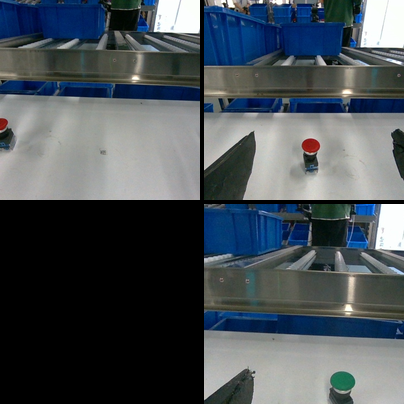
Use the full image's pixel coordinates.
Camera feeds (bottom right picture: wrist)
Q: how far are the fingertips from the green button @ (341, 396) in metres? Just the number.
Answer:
0.260
